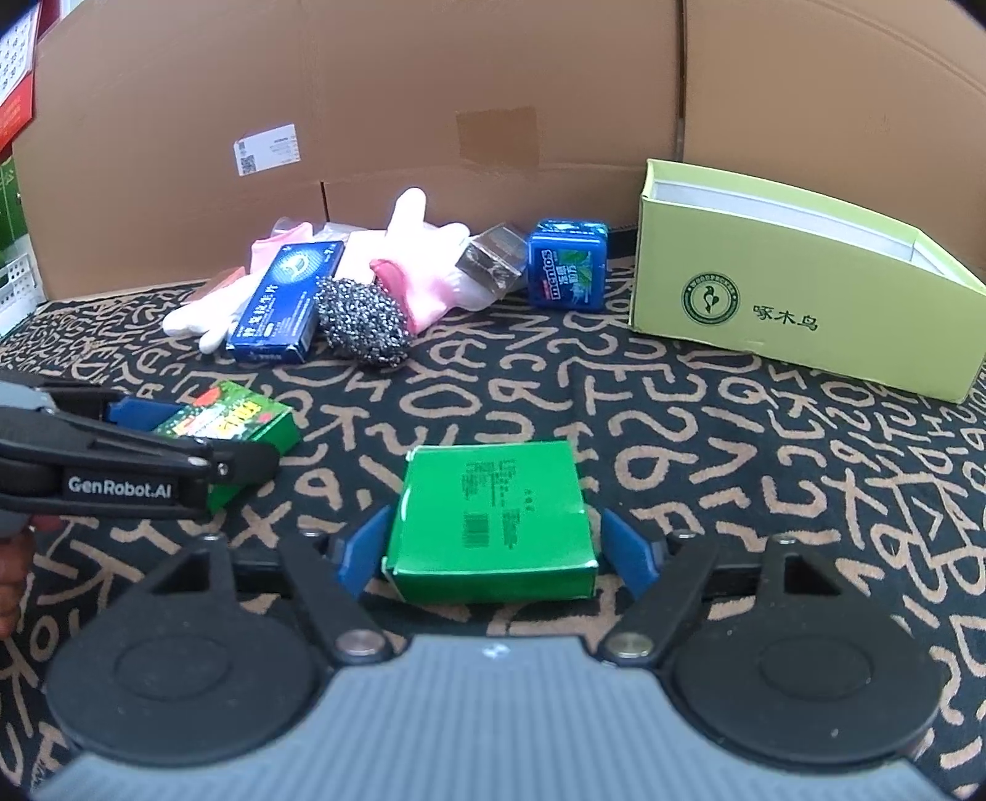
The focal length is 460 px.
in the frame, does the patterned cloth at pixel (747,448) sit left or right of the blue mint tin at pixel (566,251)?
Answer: right
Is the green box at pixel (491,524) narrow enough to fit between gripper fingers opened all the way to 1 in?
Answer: nope
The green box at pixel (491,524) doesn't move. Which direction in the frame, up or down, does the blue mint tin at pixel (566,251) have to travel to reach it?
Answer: down
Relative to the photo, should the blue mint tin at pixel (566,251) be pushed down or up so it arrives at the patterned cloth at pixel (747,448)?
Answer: down
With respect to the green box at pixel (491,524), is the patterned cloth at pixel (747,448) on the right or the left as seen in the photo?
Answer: right
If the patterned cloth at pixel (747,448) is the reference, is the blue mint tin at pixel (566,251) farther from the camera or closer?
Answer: farther
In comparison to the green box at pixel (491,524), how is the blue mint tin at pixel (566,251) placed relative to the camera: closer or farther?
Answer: farther
